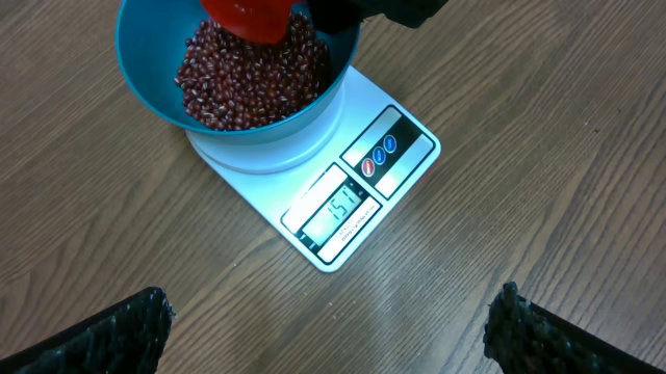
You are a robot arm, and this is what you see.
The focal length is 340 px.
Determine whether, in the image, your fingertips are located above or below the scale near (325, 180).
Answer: Below
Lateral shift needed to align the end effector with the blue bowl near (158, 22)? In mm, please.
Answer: 136 millimeters to the left
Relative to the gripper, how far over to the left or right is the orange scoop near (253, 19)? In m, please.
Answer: 0.059 meters to the left
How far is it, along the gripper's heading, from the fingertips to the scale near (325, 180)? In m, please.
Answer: 0.185 meters
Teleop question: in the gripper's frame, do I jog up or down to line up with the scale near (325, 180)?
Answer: Down
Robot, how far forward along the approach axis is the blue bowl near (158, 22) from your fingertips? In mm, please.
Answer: 218 millimeters
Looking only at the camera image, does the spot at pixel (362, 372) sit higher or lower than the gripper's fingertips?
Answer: Lower
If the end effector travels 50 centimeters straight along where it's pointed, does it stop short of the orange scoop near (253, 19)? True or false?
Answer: False
